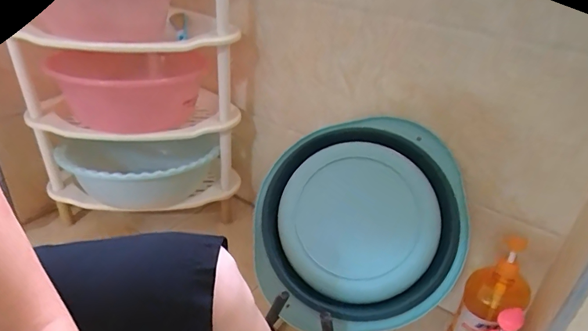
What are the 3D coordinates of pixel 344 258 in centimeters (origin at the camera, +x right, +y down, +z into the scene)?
(8.6, 15.8, 67.0)

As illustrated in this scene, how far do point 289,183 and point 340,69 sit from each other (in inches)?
9.91

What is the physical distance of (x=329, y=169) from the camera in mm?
731

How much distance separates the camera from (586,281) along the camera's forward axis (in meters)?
0.485

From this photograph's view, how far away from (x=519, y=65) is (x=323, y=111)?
0.430 m

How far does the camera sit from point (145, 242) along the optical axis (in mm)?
341

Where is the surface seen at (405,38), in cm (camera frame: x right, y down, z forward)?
(18.8, -21.6, 67.1)

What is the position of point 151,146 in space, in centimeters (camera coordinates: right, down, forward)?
(-39.3, -5.4, 109.4)

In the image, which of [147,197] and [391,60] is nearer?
[391,60]

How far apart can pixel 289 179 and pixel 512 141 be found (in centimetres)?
38.2

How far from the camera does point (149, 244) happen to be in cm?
34.1

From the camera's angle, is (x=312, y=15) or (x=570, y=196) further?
(x=312, y=15)

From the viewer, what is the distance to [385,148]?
72.5 cm

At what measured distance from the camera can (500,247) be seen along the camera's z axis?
75.7cm

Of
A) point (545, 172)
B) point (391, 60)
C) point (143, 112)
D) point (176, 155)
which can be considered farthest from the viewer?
point (176, 155)

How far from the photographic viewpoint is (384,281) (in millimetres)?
662

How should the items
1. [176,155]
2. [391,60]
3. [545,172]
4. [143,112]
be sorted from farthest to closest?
[176,155] > [143,112] > [391,60] > [545,172]

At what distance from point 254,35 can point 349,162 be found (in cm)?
39.0

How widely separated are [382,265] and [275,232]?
0.194m

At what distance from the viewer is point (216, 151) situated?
96.9cm

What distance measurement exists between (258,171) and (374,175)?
1.472 feet

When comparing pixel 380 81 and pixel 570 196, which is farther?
pixel 380 81

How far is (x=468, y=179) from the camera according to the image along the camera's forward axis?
0.737m
